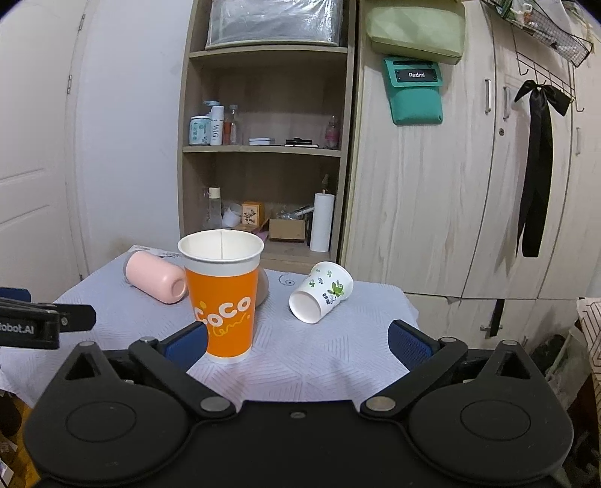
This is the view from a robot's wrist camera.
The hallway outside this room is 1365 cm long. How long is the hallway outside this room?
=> 1365 cm
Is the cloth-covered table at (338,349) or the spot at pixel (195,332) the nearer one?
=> spot at pixel (195,332)
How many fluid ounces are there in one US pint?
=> 16 fluid ounces
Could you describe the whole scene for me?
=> A black gripper with blue pads faces a table covered by a pale cloth, where an orange and white cup stands and other cups lie on their sides. Behind it are a shelf holding bottles and small boxes, and tall light wood-grain cabinets with bags and a black ribbon hanging in front. A white door is on the left.
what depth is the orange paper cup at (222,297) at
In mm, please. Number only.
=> 249
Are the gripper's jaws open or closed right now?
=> The gripper is open, with its two blue-padded jaws spread apart.
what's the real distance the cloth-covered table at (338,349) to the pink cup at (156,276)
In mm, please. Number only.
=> 271
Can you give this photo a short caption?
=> Robot gripper facing cups on a table
